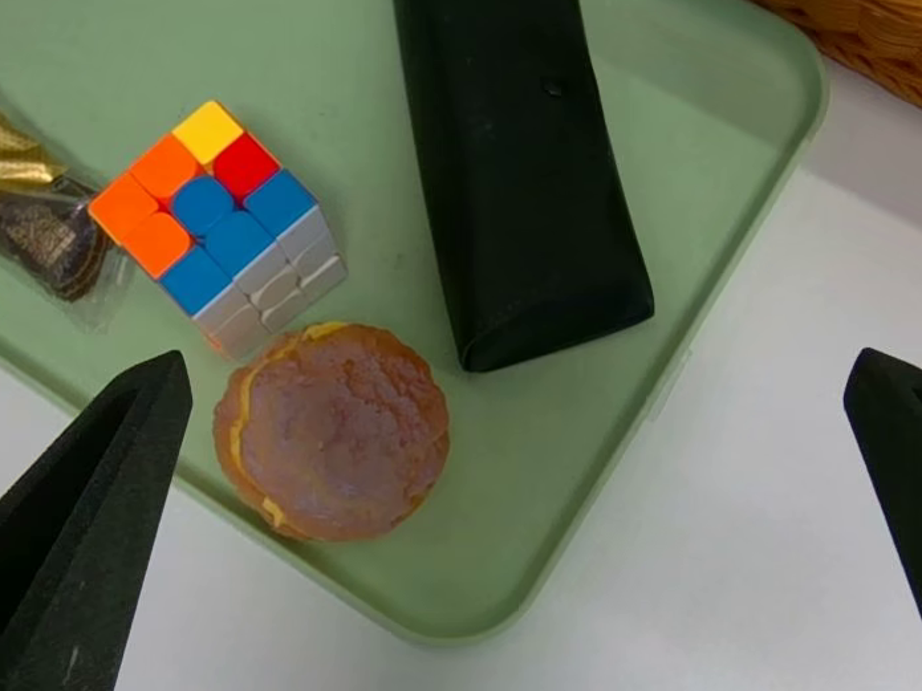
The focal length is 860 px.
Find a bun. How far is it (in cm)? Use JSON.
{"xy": [330, 431], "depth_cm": 25.6}
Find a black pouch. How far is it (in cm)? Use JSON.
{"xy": [514, 143], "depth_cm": 29.4}
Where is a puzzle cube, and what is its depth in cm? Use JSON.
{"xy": [223, 218], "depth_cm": 27.7}
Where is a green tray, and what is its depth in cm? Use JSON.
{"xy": [541, 516], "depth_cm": 30.5}
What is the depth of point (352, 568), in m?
0.306
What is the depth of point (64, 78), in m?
0.355
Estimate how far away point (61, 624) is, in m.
0.078
